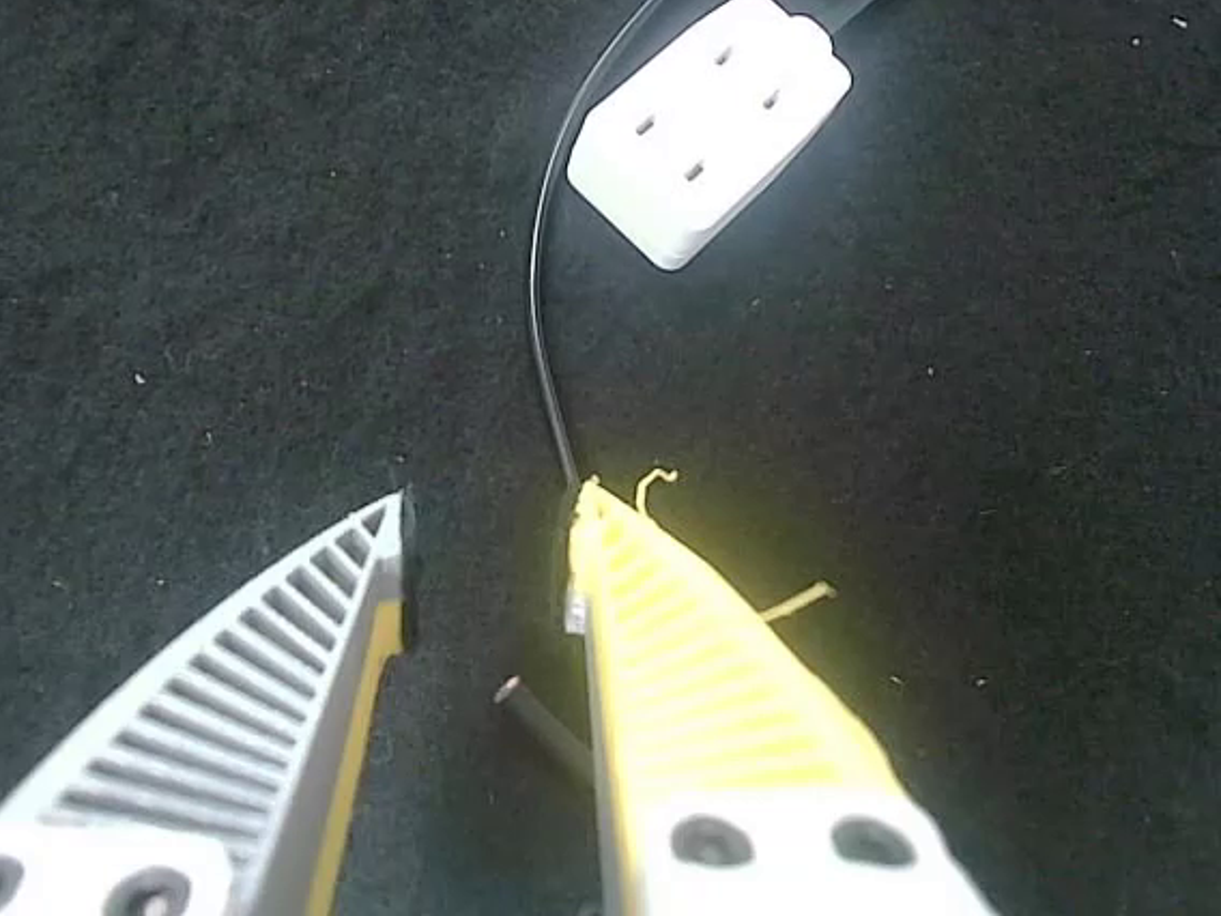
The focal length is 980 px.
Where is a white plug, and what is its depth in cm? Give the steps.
Position in the image: (697, 132)
Edges: (607, 218), (811, 20)
Apparent size = sqrt((811 - 607)^2 + (218 - 20)^2) = 284 px
True size ≈ 5.2 cm
Distance = focal length * true size / apparent size = 980 * 5.2 / 284 = 17.9 cm
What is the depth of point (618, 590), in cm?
11.7
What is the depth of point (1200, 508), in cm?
17.6
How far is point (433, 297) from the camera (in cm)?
17.5
